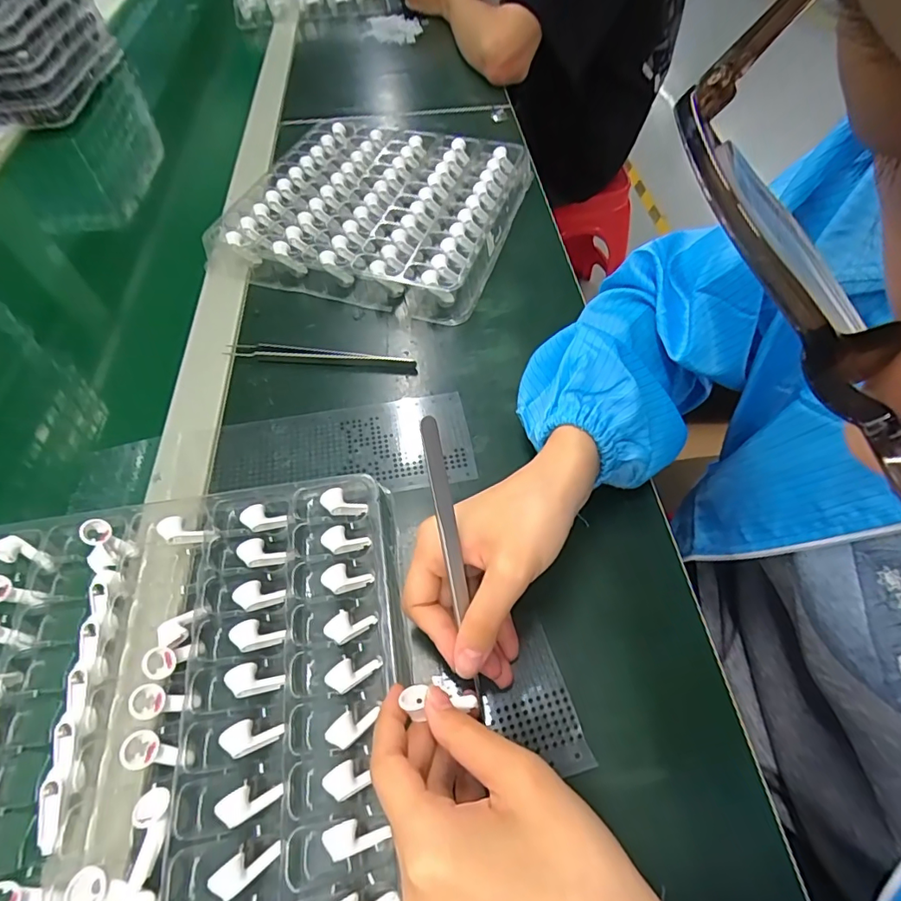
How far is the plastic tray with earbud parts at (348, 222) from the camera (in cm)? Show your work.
Opposite edges: (223, 212), (491, 272)
Physical size ≈ 27.6 cm
Apparent size = √((491 - 223)² + (272 - 212)²) = 275 px
Focal length ≈ 510 px
Depth = focal length × physical size / apparent size = 510 × 27.6 / 275 = 51.2 cm
